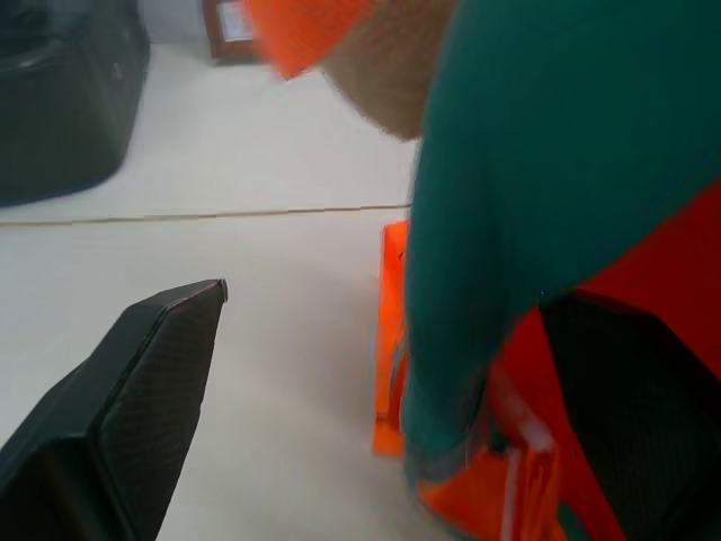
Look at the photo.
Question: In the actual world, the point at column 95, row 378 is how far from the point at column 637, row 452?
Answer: I'd say 8.2 cm.

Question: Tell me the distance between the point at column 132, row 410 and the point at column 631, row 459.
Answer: approx 7.6 cm

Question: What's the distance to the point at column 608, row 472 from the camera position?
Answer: Close to 7.4 cm.

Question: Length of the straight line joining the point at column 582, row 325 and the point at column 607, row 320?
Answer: Looks like 0.5 cm.

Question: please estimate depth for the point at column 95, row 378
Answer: Estimated at 6.0 cm.

